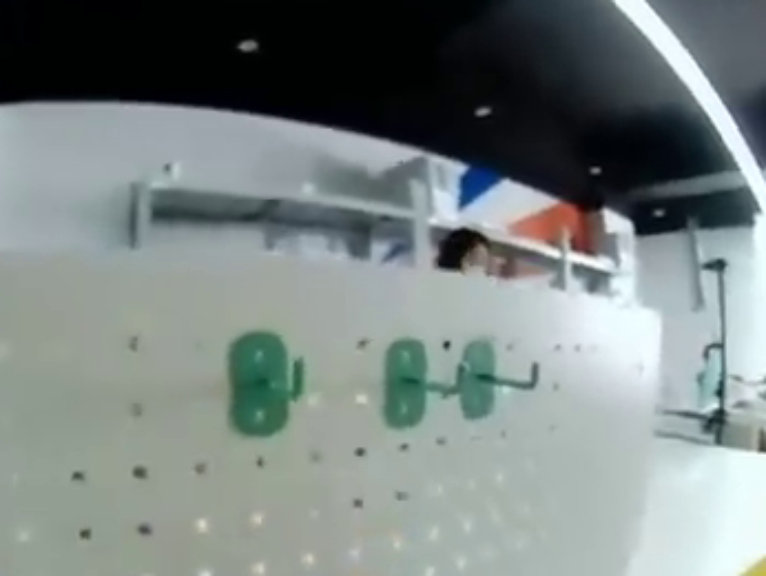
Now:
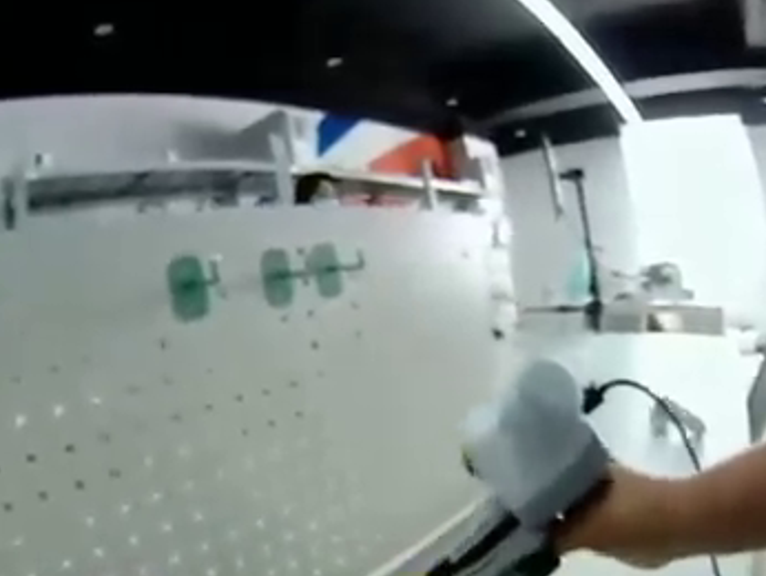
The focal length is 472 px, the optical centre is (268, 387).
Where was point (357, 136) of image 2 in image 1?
[498, 194]
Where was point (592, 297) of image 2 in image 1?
[717, 404]
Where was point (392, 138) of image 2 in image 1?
[533, 201]
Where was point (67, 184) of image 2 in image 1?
[192, 201]
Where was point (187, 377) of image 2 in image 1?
[228, 524]
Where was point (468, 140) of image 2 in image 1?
[606, 213]
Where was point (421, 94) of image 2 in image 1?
[565, 157]
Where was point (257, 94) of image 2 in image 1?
[401, 136]
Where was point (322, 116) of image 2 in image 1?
[464, 168]
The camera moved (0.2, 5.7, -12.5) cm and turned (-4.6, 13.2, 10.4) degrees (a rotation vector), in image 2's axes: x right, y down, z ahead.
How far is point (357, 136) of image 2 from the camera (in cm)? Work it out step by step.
Same point in image 1: (498, 194)
Lens distortion: too large to triangulate
Depth by eye: about 357.2 cm
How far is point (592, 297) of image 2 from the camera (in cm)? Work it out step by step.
Same point in image 1: (717, 404)
Lens distortion: too large to triangulate
Depth by eye: about 176.7 cm
